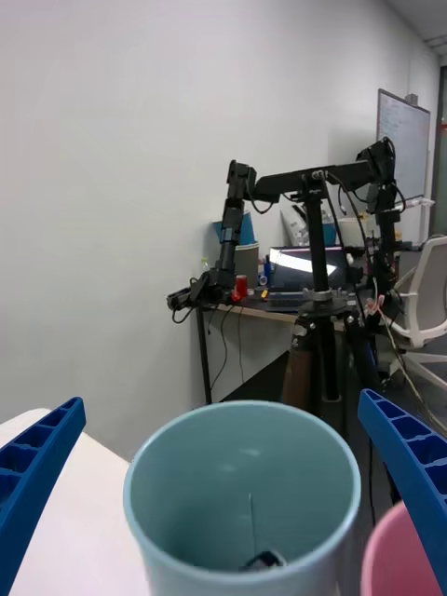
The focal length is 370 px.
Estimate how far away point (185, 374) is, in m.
1.900
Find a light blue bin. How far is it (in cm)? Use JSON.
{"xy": [242, 493], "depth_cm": 34.2}
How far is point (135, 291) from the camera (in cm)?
160.4
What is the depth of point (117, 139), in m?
1.454
